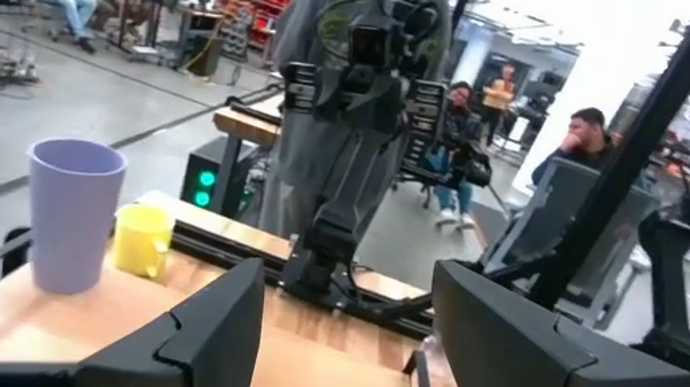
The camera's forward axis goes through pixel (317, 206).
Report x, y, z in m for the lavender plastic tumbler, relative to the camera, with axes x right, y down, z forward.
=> (-0.205, 0.007, 0.366)
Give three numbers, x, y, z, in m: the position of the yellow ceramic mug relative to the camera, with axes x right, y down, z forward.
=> (-0.254, 0.037, 0.633)
